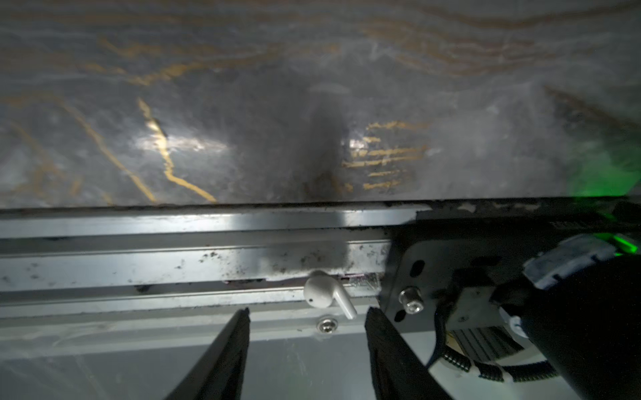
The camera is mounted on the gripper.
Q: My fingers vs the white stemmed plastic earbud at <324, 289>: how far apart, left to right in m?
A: 0.009 metres to the right
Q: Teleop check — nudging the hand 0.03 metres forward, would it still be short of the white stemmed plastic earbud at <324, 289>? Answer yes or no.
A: No
